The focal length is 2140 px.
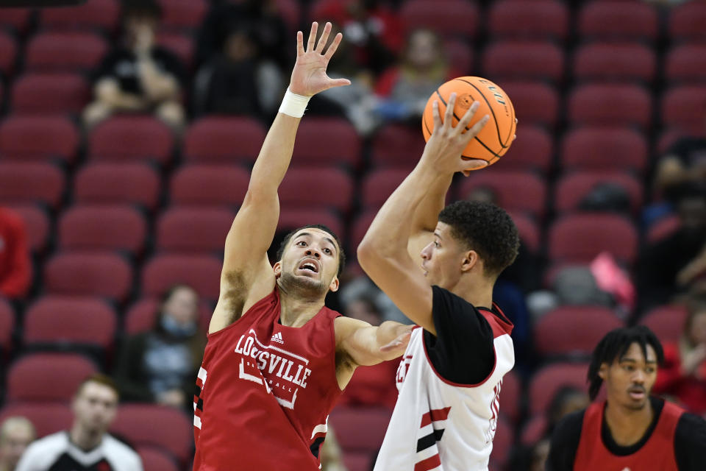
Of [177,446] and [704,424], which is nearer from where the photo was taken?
[704,424]

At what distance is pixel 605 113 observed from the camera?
67.3 feet

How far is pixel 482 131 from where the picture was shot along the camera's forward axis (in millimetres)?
8367

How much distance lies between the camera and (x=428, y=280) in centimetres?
853

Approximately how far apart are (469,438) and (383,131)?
39.5 feet

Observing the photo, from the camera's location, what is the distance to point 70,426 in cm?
1585

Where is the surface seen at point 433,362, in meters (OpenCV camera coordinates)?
(0.30, 0.47, 7.93)

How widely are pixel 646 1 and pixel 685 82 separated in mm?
3068

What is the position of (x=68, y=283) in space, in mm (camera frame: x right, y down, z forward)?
(-2486, 421, 18687)

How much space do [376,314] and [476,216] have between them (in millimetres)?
7964

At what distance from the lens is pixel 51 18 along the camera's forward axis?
2420 cm

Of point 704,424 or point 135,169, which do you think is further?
point 135,169

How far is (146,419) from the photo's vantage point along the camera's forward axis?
15.6 metres

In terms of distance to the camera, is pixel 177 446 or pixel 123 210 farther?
pixel 123 210

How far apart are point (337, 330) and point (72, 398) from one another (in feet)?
24.0

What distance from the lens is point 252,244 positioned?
9.51 meters

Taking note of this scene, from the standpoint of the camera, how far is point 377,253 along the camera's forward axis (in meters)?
7.52

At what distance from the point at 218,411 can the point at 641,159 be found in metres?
11.3

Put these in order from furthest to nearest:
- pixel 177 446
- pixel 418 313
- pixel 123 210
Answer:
1. pixel 123 210
2. pixel 177 446
3. pixel 418 313

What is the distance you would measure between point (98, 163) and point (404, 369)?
11974mm

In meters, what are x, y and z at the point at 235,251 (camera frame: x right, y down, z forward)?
(-0.52, 0.07, 9.50)

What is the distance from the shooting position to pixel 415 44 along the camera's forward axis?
19.9 m

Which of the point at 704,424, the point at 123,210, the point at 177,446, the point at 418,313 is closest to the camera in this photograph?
the point at 418,313
